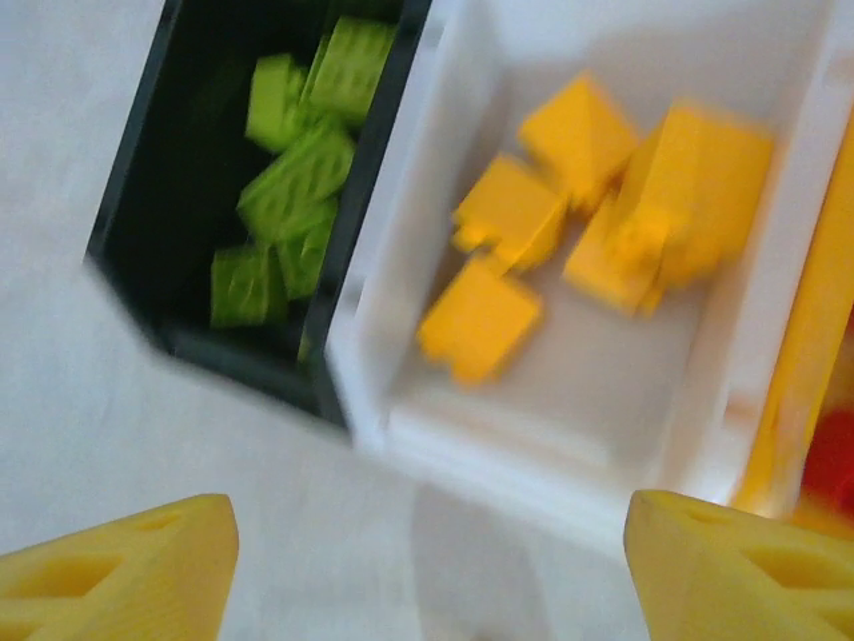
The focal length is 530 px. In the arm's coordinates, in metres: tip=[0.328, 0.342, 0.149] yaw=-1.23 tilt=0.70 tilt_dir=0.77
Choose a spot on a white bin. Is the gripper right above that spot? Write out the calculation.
White bin: at (611, 406)
Spot straight below the gripper: (515, 468)
Gap right in the image: about 0.032 m
Gap up in the image: about 0.021 m
Image right, in the arm's axes = (cos(yaw), sin(yaw)) = (cos(-1.23), sin(-1.23)) = (0.334, -0.942)
Image up, in the arm's axes = (-sin(yaw), cos(yaw)) = (0.942, 0.334)
Move = gap right * image right + gap up * image up = 0.032 * (0.334, -0.942) + 0.021 * (0.942, 0.334) = (0.030, -0.023) m
Target = tip + move = (0.328, 0.342) + (0.030, -0.023) = (0.358, 0.319) m
Distance to move = sqrt(0.030^2 + (-0.023)^2) = 0.038 m
Lined up (within 0.02 m)? 0.038 >= 0.02, so no
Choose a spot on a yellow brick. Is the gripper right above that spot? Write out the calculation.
Yellow brick: at (487, 313)
Spot straight below the gripper: (515, 468)
Gap right in the image: about -0.009 m
Gap up in the image: about 0.055 m
Image right, in the arm's axes = (cos(yaw), sin(yaw)) = (cos(-1.23), sin(-1.23)) = (0.334, -0.942)
Image up, in the arm's axes = (-sin(yaw), cos(yaw)) = (0.942, 0.334)
Move = gap right * image right + gap up * image up = -0.009 * (0.334, -0.942) + 0.055 * (0.942, 0.334) = (0.049, 0.027) m
Target = tip + move = (0.328, 0.342) + (0.049, 0.027) = (0.377, 0.369) m
Distance to move = sqrt(0.049^2 + 0.027^2) = 0.056 m
Lined up (within 0.02 m)? 0.056 >= 0.02, so no
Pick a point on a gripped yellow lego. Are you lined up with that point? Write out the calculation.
Gripped yellow lego: at (511, 214)
Spot straight below the gripper: (515, 468)
Gap right in the image: about 0.001 m
Gap up in the image: about 0.091 m
Image right, in the arm's axes = (cos(yaw), sin(yaw)) = (cos(-1.23), sin(-1.23)) = (0.334, -0.942)
Image up, in the arm's axes = (-sin(yaw), cos(yaw)) = (0.942, 0.334)
Move = gap right * image right + gap up * image up = 0.001 * (0.334, -0.942) + 0.091 * (0.942, 0.334) = (0.086, 0.029) m
Target = tip + move = (0.328, 0.342) + (0.086, 0.029) = (0.414, 0.371) m
Distance to move = sqrt(0.086^2 + 0.029^2) = 0.091 m
Lined up (within 0.02 m)? 0.091 >= 0.02, so no
